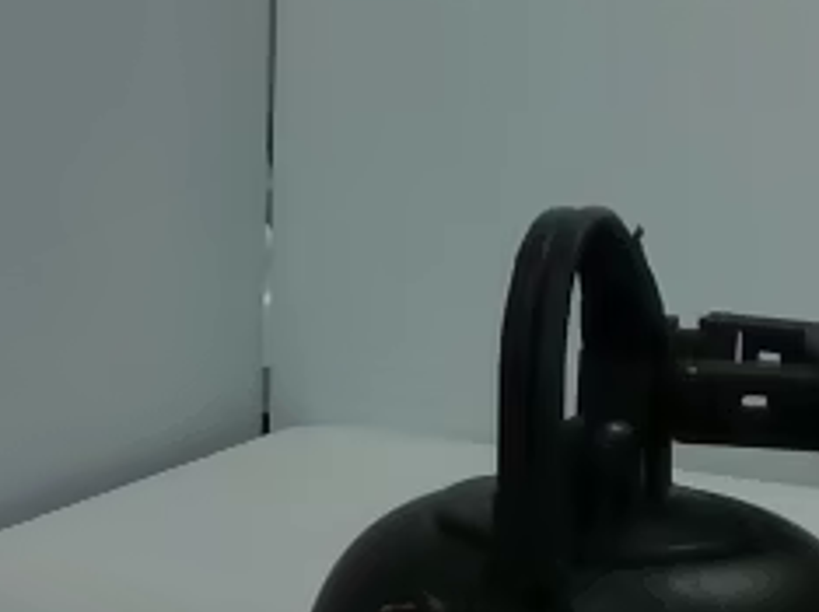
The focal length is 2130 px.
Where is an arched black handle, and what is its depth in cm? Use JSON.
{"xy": [596, 470], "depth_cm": 46.6}
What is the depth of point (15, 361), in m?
0.823
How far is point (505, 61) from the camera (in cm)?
94.5
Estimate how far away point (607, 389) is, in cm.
49.1
